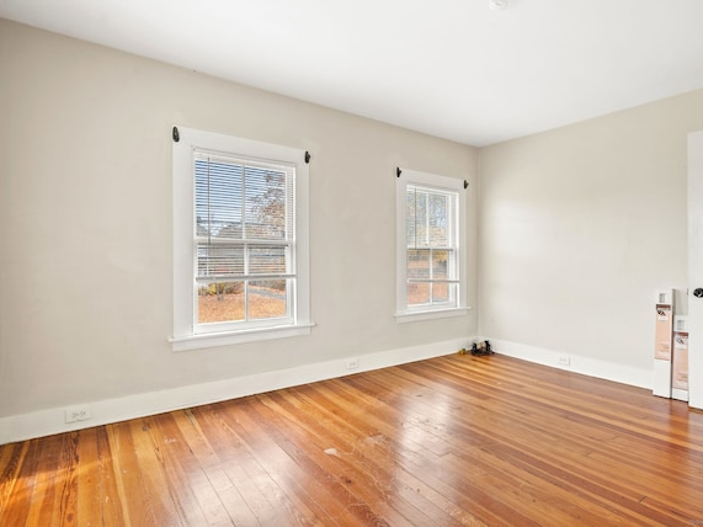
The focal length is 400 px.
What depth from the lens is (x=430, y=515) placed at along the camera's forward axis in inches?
74.3

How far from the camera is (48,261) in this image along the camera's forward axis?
2.75 m

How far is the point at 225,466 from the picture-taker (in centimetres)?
236

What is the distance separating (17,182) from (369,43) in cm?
255

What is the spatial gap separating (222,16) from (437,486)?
10.2 ft

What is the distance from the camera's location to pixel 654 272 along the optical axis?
12.3 ft

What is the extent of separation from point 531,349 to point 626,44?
3.30 m

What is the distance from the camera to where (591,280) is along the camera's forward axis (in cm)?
424

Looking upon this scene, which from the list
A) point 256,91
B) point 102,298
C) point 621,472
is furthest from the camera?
point 256,91

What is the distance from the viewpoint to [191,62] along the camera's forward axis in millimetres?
3153

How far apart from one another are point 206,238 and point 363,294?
5.75ft

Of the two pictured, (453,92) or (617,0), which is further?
(453,92)

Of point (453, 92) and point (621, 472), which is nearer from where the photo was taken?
point (621, 472)

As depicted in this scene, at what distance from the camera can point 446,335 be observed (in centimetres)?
509

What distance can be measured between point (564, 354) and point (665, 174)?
6.90ft

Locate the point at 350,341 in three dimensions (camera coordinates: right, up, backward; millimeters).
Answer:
(-10, -831, -4212)

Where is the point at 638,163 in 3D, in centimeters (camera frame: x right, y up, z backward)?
(285, 99, -386)

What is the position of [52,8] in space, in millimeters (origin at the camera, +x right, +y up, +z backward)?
(-1858, 1588, -2511)

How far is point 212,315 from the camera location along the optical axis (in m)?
3.40

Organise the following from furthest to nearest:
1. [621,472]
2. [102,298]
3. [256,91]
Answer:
1. [256,91]
2. [102,298]
3. [621,472]

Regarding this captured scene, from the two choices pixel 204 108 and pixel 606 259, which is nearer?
pixel 204 108

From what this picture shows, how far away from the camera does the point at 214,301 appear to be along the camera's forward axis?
341 cm

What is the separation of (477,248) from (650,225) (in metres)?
2.04
